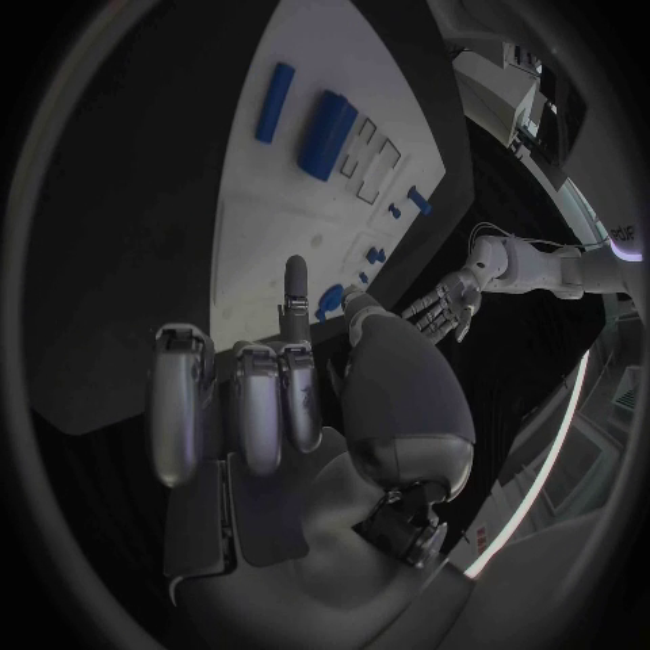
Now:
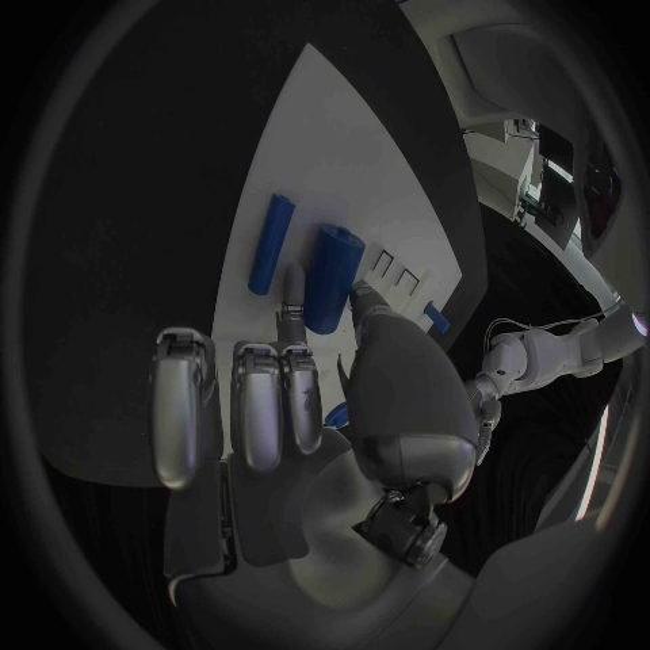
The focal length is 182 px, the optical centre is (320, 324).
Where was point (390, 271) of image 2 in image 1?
[374, 139]
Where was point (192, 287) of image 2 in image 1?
[204, 143]
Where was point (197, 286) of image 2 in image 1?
[208, 142]
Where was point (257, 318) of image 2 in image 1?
[259, 171]
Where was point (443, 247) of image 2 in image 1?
[426, 135]
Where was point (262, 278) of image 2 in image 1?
[267, 126]
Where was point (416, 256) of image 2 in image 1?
[399, 136]
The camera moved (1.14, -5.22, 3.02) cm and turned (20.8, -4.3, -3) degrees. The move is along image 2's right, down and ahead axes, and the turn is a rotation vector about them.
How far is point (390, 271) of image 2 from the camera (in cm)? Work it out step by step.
Match in image 1: (374, 139)
Lens distortion: too large to triangulate
Depth by eye ≈ 16.7 cm
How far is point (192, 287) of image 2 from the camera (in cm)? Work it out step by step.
Match in image 1: (204, 143)
Lens distortion: too large to triangulate
Depth by eye ≈ 10.3 cm
